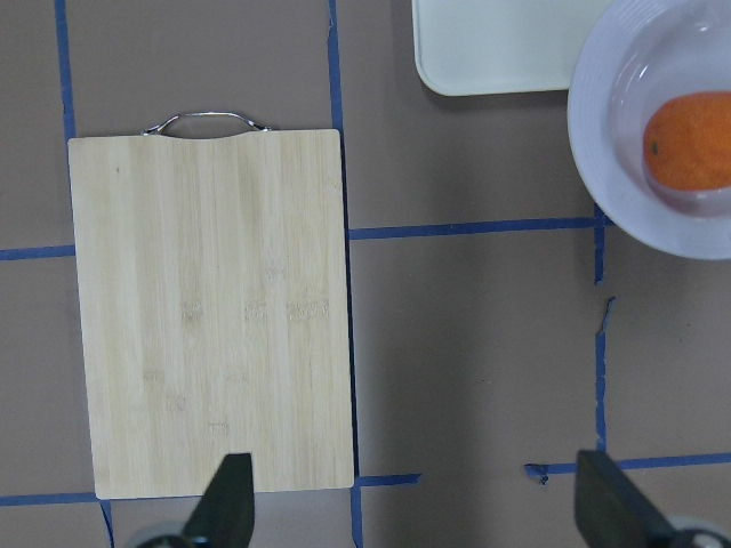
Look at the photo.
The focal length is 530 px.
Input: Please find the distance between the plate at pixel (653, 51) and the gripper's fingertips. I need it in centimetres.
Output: 38.6
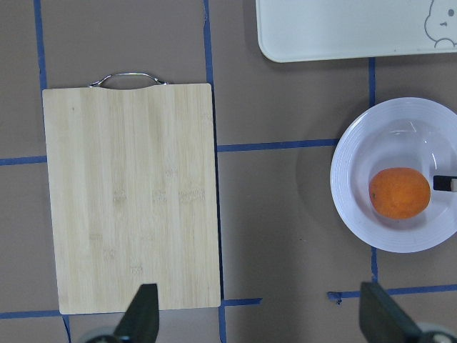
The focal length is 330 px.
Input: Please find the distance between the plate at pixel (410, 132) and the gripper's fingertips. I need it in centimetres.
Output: 42.9
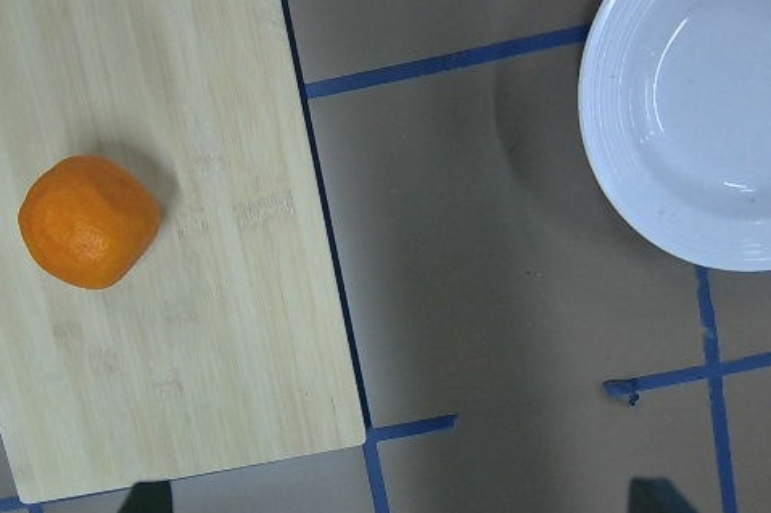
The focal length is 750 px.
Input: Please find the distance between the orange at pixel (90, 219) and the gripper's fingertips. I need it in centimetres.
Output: 30.7
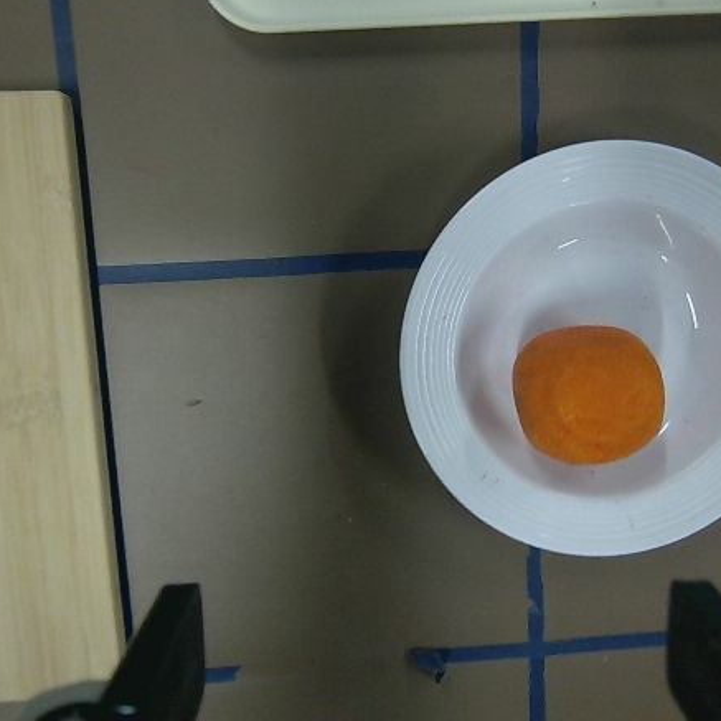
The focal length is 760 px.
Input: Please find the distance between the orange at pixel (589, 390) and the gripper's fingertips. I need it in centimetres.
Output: 23.0
